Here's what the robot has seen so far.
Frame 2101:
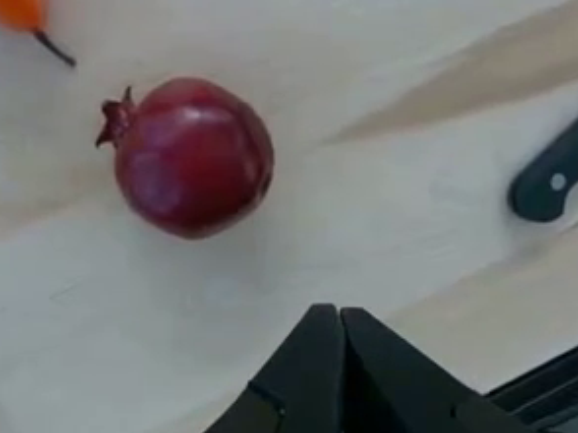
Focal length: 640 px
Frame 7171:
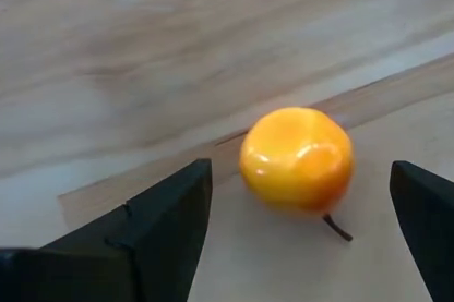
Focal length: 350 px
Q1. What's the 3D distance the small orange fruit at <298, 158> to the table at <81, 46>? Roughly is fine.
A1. 77 mm

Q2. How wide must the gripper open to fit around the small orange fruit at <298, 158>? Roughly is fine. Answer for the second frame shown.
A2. 32 mm

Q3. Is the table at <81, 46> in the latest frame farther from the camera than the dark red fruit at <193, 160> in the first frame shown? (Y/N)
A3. N

